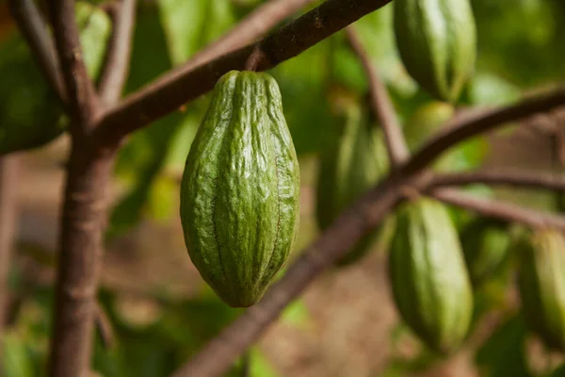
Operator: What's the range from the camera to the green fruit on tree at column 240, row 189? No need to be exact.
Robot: 67 centimetres
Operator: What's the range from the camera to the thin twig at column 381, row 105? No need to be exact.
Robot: 105 centimetres
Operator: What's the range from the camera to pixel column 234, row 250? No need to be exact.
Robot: 67 centimetres
